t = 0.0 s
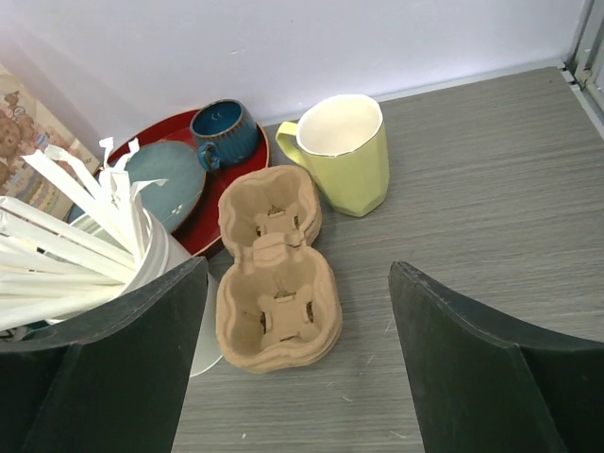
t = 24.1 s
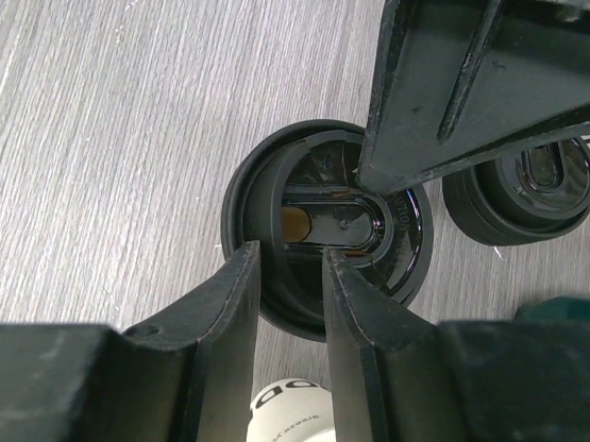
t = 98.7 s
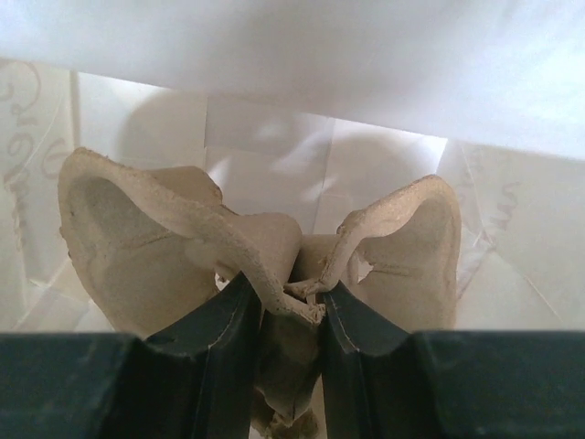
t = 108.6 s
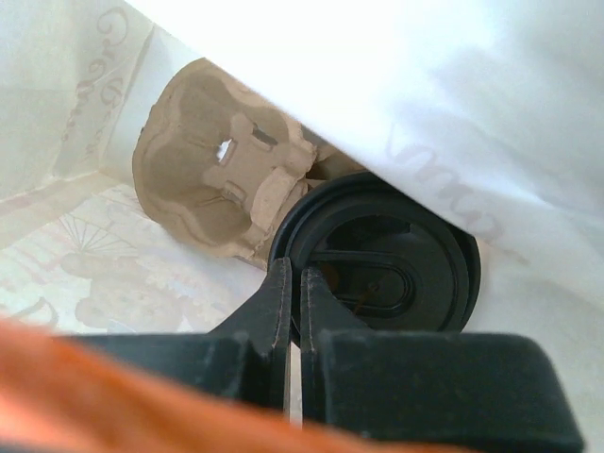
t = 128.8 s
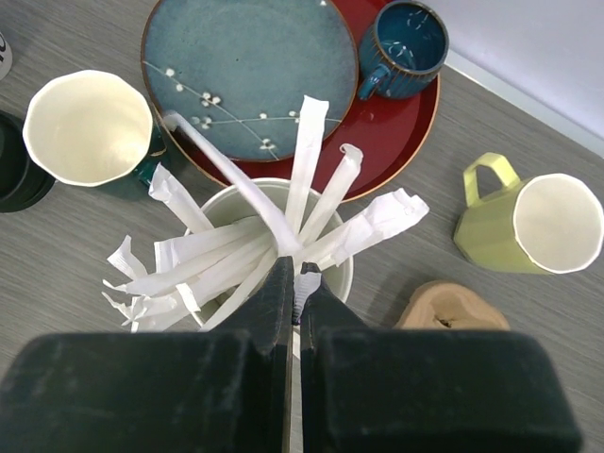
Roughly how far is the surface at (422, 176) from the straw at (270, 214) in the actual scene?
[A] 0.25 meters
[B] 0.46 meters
A
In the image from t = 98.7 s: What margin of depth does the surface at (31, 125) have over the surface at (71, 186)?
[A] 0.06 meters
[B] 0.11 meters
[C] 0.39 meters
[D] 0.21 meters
A
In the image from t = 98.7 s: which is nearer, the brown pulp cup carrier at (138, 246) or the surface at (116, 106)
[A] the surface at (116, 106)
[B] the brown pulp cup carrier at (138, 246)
B
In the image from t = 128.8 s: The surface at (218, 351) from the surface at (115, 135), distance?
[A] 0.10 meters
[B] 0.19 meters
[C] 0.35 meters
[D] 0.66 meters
C
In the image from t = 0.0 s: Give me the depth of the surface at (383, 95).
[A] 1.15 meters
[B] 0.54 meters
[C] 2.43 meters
B
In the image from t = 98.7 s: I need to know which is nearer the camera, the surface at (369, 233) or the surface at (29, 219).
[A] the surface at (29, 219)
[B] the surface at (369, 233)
B
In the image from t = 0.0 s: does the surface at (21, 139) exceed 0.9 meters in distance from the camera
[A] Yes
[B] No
B
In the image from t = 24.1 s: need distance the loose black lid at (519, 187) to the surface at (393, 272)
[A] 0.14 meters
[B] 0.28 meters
A
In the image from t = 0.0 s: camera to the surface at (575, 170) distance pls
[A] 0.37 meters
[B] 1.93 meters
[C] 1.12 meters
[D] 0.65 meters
A
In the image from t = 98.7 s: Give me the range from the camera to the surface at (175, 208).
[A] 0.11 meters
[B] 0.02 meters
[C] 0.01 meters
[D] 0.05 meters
A
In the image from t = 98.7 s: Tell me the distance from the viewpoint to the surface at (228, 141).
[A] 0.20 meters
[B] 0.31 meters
A
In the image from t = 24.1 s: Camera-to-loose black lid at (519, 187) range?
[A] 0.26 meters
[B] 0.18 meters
A
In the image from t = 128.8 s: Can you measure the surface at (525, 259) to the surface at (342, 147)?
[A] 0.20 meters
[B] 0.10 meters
A
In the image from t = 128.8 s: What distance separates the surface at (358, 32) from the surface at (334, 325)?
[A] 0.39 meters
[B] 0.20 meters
A
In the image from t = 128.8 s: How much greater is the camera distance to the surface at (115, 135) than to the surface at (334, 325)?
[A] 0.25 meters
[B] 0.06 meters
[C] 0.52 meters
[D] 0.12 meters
A
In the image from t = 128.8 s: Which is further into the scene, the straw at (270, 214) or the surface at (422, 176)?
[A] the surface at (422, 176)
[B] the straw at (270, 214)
A
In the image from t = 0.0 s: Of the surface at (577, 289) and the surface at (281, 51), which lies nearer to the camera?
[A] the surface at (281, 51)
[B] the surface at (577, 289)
B
